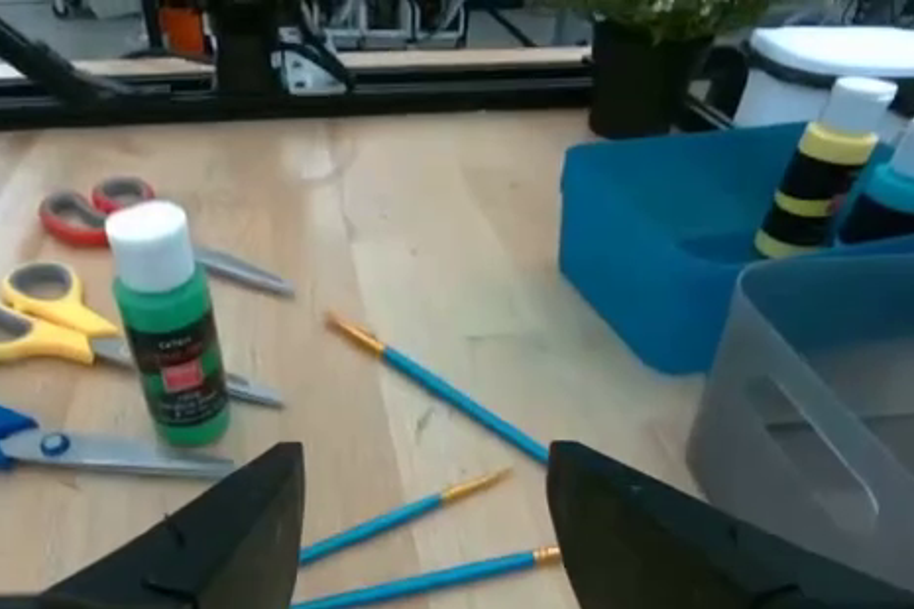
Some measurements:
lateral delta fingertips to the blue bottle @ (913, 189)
23.8 cm to the right
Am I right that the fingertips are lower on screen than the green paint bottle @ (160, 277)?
yes
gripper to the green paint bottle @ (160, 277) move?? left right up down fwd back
8.0 cm to the left; 0.6 cm up; 11.5 cm forward
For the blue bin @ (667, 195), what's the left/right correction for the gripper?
16.8 cm to the right
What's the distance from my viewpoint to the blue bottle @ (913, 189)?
28.6 cm
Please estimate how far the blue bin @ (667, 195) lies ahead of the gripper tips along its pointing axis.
28.9 cm
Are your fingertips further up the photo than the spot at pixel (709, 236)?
no
